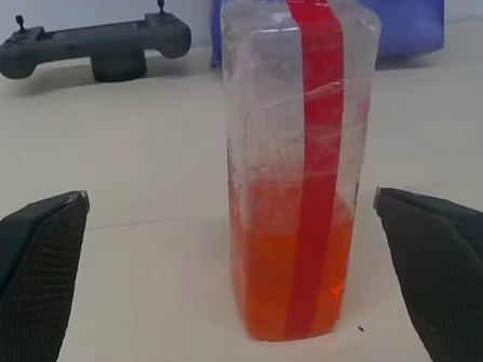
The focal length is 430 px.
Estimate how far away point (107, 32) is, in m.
0.467
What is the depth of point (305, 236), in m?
0.149
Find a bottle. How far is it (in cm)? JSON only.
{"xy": [300, 44], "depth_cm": 12.0}
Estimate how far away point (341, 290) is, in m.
0.167
